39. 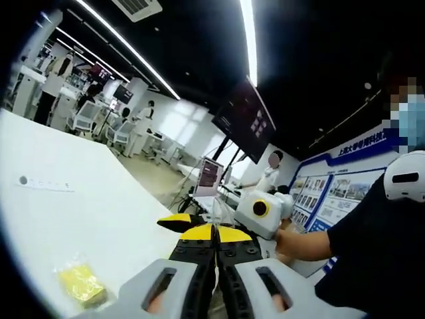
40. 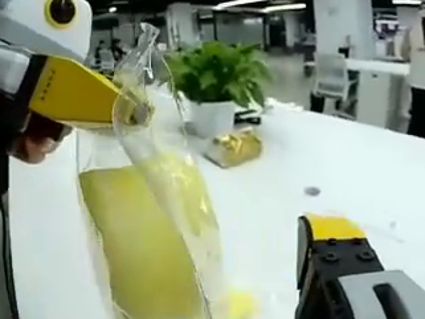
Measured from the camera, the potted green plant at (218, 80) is eighty-two centimetres away.
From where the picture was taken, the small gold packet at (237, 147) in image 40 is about seventy-four centimetres away.
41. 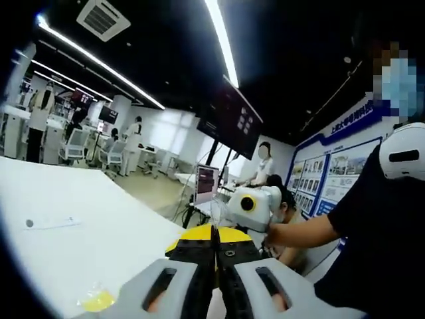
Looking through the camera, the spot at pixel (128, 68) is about two hundred seventy-seven centimetres away.
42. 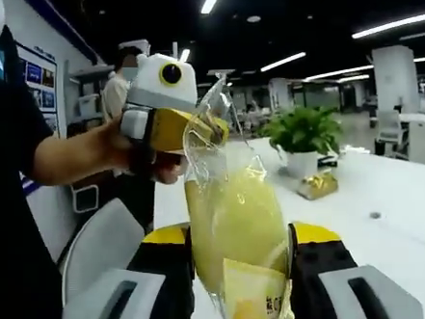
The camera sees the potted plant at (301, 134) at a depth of seventy-five centimetres.
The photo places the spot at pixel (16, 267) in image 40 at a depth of thirty-six centimetres.
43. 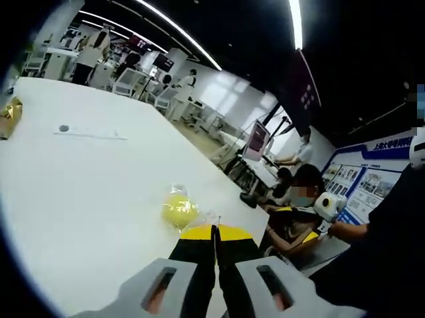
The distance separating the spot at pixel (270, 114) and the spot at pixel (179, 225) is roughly eighty-eight centimetres.
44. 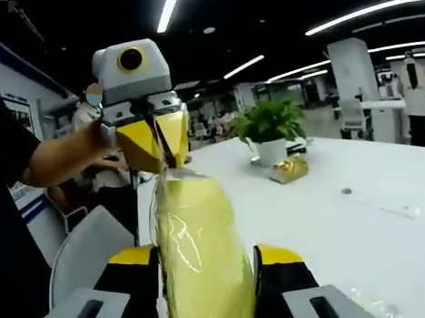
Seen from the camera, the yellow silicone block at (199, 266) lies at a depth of seven centimetres.
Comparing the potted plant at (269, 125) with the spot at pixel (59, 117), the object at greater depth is the spot at pixel (59, 117).
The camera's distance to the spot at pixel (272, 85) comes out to five hundred six centimetres.
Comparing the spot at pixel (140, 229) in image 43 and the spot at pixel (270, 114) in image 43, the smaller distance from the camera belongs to the spot at pixel (140, 229) in image 43.
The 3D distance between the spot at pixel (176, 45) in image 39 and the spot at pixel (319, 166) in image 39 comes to four hundred seventeen centimetres.
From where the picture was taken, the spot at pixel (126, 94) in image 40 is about nine centimetres away.
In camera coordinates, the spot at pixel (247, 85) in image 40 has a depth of eighty-six centimetres.
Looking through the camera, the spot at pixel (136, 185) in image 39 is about seventy-one centimetres away.
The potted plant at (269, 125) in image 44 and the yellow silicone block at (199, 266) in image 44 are seventy-nine centimetres apart.
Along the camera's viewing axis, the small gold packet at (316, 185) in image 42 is sixty-four centimetres out.
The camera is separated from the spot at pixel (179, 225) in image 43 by twenty-eight centimetres.
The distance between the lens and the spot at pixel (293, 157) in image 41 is four hundred thirteen centimetres.
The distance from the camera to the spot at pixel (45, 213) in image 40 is fifty-one centimetres.
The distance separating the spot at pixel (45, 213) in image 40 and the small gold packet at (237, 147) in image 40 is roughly forty-nine centimetres.
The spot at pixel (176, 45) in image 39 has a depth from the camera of two hundred thirty centimetres.
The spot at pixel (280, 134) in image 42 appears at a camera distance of eighty-two centimetres.
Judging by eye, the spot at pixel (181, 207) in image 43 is thirty centimetres from the camera.
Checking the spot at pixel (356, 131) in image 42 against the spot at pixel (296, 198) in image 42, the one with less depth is the spot at pixel (296, 198) in image 42.
